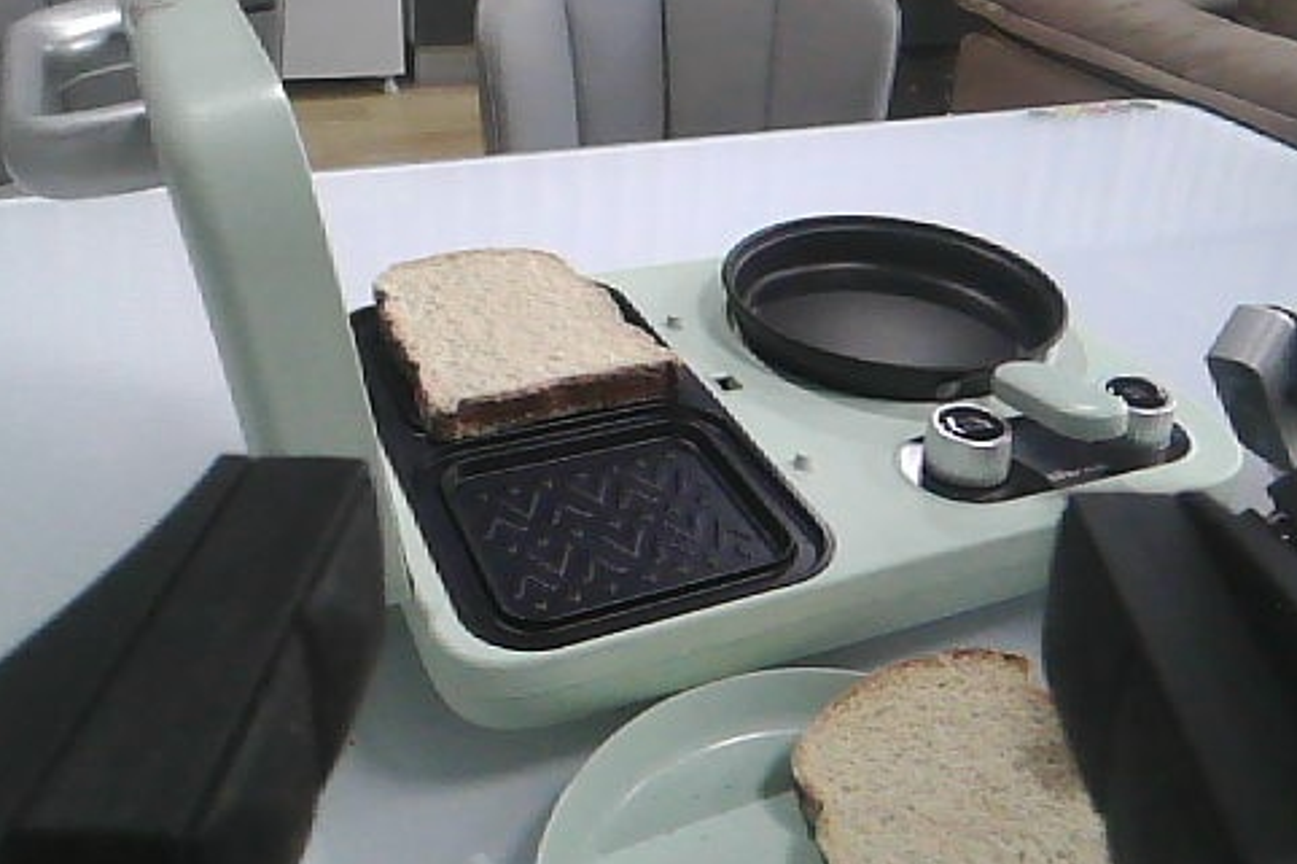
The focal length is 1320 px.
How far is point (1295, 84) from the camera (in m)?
1.551
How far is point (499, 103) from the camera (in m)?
1.351
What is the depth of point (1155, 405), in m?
0.549
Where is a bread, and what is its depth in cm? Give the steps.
Position in the image: (509, 340)
Endpoints: (401, 357), (620, 311)
Span in the image = sqrt((620 - 401)^2 + (357 - 311)^2) = 224 px
True span: about 9.9 cm
Depth = focal length * true span / span in the image = 1320 * 9.9 / 224 = 58.3 cm
